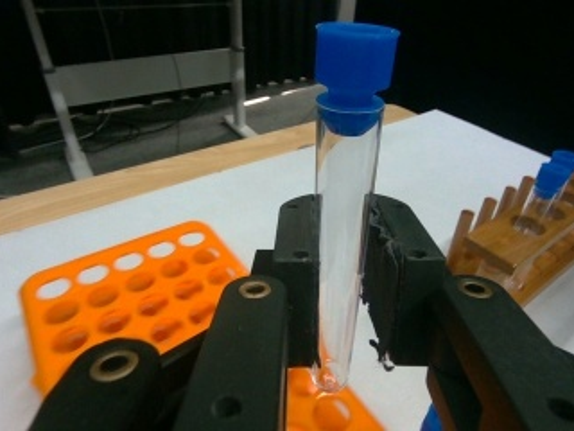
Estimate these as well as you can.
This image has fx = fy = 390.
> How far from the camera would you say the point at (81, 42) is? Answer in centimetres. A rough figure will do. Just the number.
176
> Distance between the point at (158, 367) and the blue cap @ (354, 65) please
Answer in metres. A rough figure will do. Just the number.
0.06
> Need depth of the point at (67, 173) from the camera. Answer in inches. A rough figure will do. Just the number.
64
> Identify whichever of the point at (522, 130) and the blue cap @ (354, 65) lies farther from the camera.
point at (522, 130)
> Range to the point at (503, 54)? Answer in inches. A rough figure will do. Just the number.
40
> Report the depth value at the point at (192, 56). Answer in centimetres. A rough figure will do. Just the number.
168
